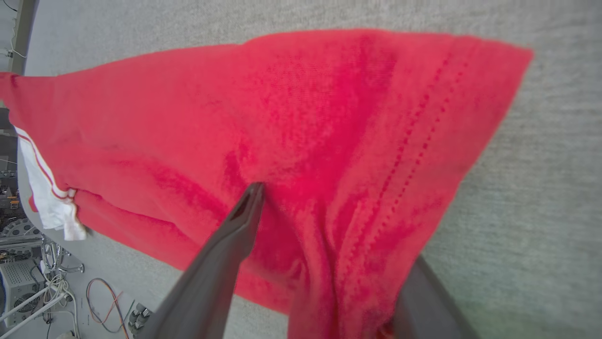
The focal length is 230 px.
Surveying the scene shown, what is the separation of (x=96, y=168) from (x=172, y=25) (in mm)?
118

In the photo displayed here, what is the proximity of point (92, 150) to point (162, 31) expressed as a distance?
0.108 meters

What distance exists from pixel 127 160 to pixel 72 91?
0.084 metres

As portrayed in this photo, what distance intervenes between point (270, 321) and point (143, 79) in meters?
0.149

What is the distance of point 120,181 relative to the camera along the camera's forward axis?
15.1 centimetres

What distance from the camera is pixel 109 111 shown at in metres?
0.151

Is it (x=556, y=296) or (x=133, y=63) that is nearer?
(x=556, y=296)

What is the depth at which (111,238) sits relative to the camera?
0.179m

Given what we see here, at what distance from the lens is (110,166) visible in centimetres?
15.7

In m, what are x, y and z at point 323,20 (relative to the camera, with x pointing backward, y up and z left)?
(-0.083, 0.054, -0.009)

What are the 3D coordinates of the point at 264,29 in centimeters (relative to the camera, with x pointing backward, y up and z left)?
(-9.6, 5.8, 1.5)

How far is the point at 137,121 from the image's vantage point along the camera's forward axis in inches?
5.45

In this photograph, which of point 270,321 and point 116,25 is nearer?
point 270,321

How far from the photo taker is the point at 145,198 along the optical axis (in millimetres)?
144

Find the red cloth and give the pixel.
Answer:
(329,117)

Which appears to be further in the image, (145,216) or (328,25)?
(145,216)

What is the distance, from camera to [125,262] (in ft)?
0.579

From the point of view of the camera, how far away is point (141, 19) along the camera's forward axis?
132 mm
